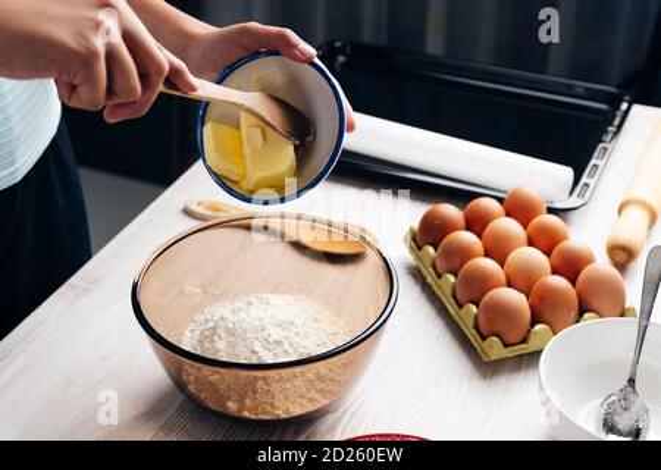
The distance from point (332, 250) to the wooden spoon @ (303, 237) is 4cm.
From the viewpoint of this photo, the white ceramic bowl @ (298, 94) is 118cm away.
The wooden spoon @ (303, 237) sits 119cm from the camera.
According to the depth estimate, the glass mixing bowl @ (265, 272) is 118cm from the camera.
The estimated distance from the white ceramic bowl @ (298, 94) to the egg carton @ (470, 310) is 24cm.
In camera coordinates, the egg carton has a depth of 116cm.
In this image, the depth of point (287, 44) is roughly 116cm.
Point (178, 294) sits 114cm from the camera.
